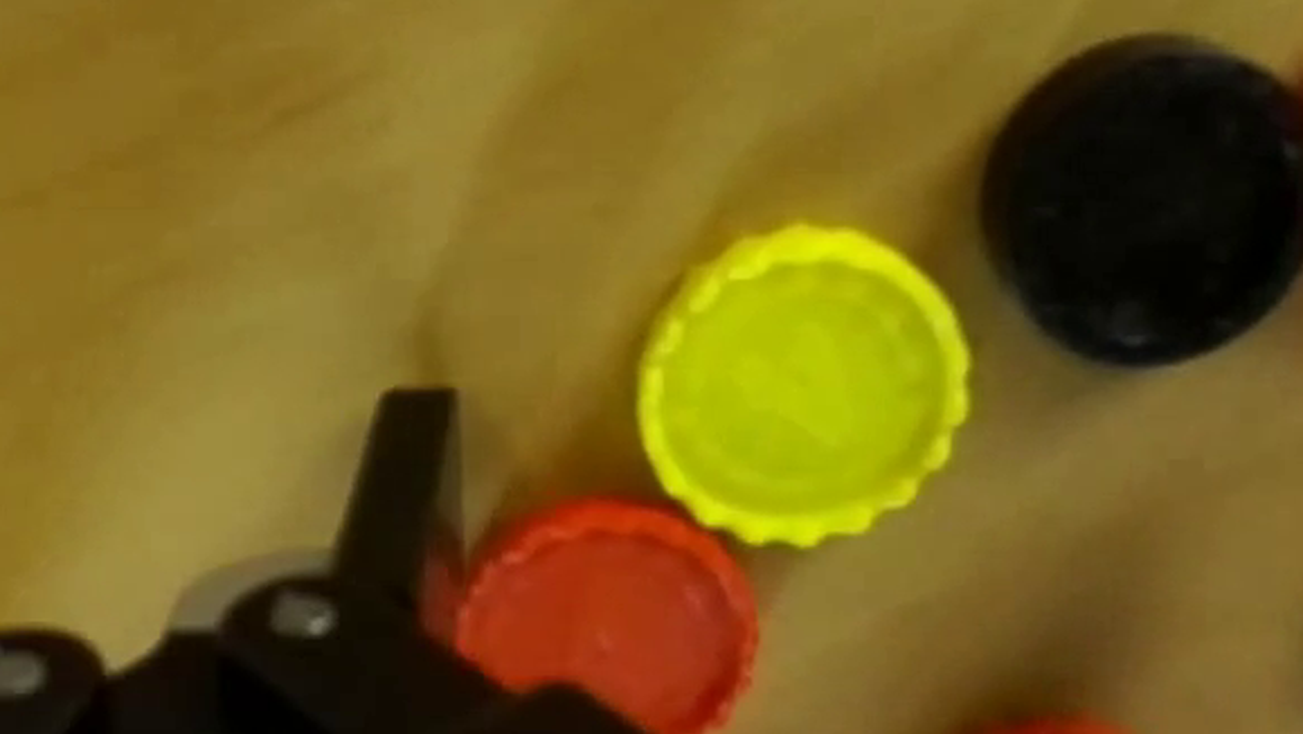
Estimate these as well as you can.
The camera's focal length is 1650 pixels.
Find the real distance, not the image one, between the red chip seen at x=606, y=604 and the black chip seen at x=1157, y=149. 7.0 cm
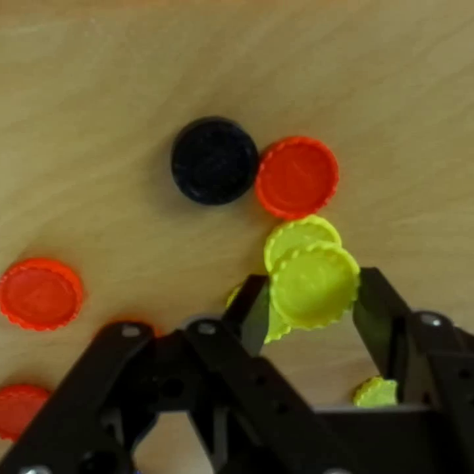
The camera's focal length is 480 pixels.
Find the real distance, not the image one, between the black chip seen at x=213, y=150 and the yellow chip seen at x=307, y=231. 5.4 cm
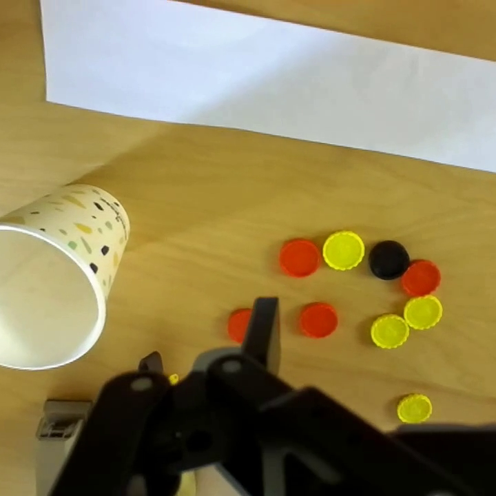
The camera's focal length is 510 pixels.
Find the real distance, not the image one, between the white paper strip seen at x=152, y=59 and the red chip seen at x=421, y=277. 25.3 cm
